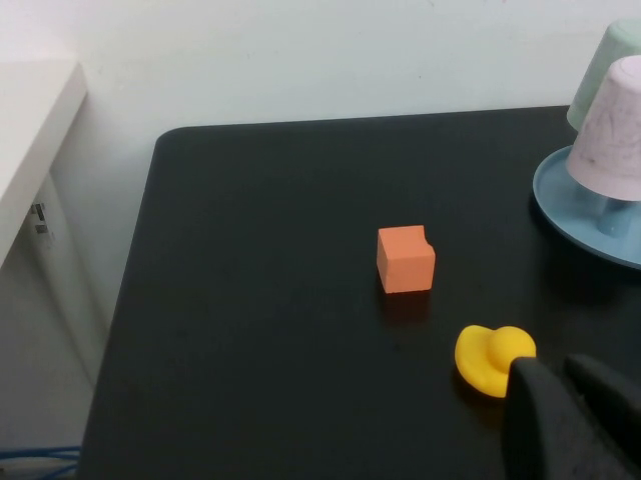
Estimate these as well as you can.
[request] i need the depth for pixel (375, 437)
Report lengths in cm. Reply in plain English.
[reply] The distance from the camera to pixel (375, 437) is 39.7 centimetres.
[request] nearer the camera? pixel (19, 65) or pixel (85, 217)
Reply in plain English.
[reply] From the camera's viewpoint, the closer of pixel (19, 65) and pixel (85, 217) is pixel (19, 65).
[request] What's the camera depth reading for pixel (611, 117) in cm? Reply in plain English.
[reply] From the viewpoint of this photo, pixel (611, 117) is 47.3 centimetres away.
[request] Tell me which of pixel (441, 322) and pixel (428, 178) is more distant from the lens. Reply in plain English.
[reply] As for pixel (441, 322) and pixel (428, 178), the farther away is pixel (428, 178).
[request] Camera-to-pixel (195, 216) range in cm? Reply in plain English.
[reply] The z-distance from the camera to pixel (195, 216) is 58.5 centimetres.
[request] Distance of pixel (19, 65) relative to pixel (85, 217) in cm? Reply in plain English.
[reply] Measured in 3D, the distance from pixel (85, 217) to pixel (19, 65) is 22.1 centimetres.
